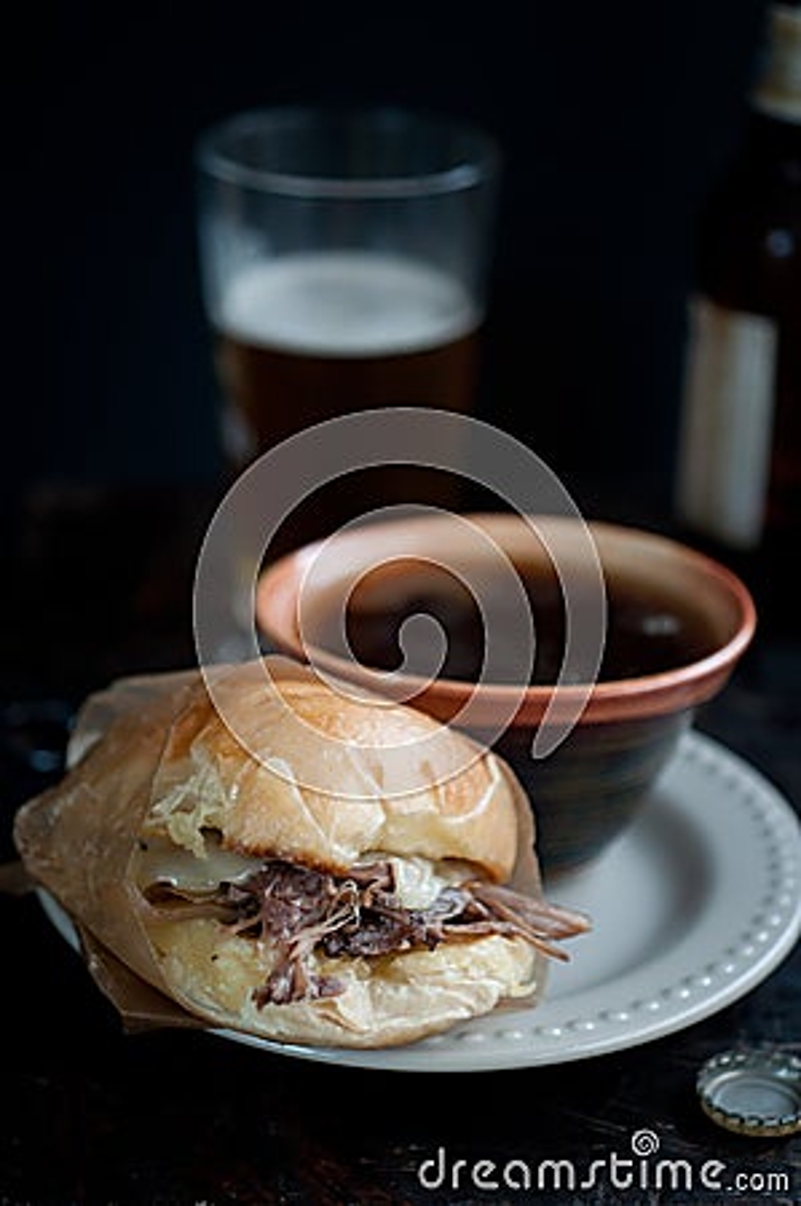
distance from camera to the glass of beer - 928 mm
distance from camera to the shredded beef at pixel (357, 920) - 675 mm
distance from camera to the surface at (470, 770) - 699 mm
